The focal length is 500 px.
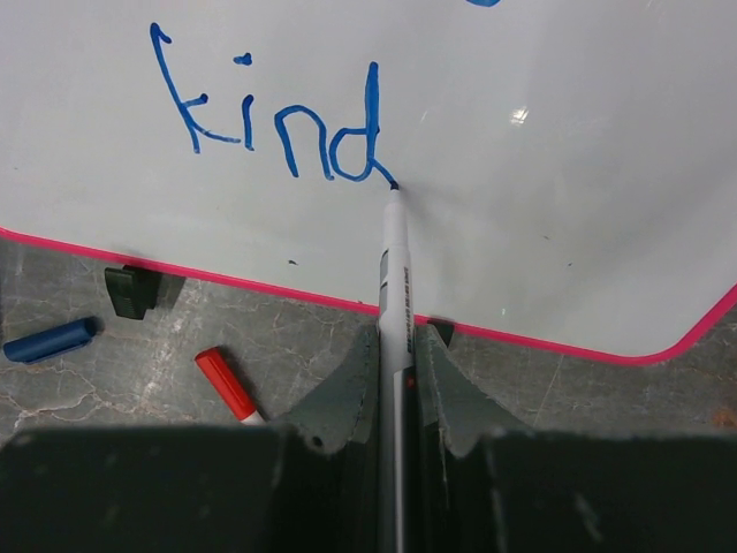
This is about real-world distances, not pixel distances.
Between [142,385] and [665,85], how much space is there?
27.4cm

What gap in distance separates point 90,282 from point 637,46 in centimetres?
27.1

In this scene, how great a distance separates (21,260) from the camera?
0.274 metres

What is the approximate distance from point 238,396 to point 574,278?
17.7 centimetres

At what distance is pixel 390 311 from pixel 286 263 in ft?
0.342

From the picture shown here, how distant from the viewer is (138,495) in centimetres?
3.1

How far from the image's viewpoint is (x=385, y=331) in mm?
125

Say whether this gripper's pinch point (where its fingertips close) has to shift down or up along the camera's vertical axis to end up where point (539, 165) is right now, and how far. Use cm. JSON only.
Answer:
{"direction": "up", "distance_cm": 5.6}

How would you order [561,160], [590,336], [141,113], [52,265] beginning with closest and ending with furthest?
[561,160]
[141,113]
[590,336]
[52,265]

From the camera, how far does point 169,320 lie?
0.274 meters

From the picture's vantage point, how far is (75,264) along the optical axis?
0.273 meters

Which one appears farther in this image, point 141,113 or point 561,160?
point 141,113

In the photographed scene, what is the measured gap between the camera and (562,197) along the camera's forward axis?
0.574 feet

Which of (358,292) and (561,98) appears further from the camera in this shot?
(358,292)

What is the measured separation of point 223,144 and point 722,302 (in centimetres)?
21.0

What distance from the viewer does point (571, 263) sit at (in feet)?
0.646

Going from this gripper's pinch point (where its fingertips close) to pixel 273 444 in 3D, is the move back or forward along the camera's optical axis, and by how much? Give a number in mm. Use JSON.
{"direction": "back", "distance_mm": 116}

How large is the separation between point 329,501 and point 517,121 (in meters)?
0.143

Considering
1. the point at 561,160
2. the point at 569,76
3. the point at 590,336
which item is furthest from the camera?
the point at 590,336

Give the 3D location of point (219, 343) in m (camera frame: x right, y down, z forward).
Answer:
(-0.080, 0.036, 0.274)

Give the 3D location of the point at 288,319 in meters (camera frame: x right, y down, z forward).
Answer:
(-0.043, 0.023, 0.273)

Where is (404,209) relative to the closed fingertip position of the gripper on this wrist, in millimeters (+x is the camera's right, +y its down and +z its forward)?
(3, -42, 31)

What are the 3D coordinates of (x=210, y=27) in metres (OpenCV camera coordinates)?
(-0.048, -0.077, 0.156)

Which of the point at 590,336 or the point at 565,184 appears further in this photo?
the point at 590,336

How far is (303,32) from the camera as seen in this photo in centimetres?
15.1

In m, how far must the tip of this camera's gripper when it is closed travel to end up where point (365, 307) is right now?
0.096

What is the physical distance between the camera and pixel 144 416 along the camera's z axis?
277 mm
